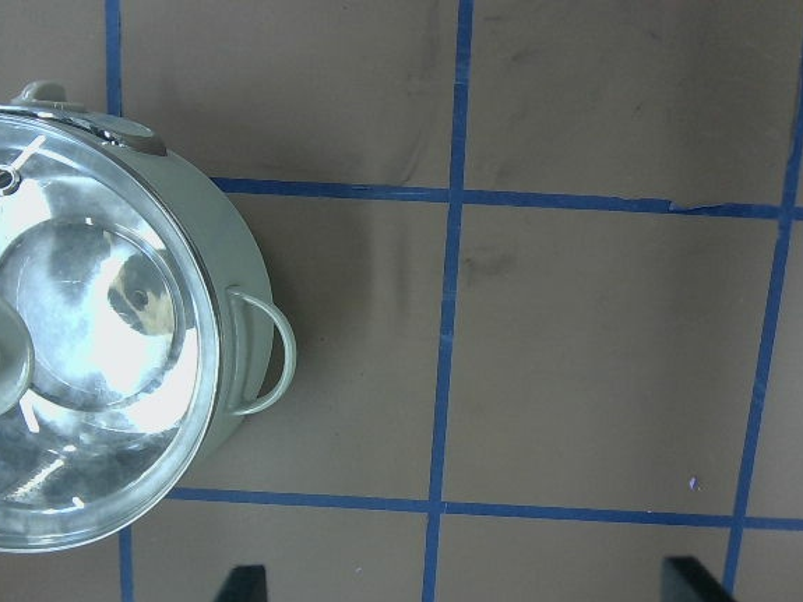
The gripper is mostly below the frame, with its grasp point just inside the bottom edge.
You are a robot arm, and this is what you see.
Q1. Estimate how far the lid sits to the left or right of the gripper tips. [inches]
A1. 8.3 in left

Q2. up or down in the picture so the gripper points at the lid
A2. up

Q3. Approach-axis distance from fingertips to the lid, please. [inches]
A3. 9.3 in

